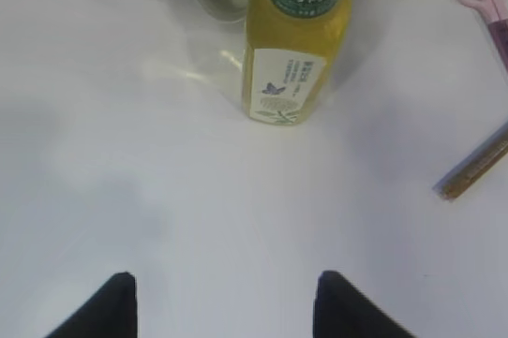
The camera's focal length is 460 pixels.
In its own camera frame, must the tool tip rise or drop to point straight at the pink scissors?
up
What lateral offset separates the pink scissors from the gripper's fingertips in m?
0.23 m right
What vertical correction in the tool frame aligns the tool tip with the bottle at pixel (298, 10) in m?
0.07 m up
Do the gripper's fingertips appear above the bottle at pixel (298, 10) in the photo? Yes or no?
no
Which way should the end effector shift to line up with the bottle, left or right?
right
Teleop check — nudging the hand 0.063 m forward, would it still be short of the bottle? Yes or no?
yes
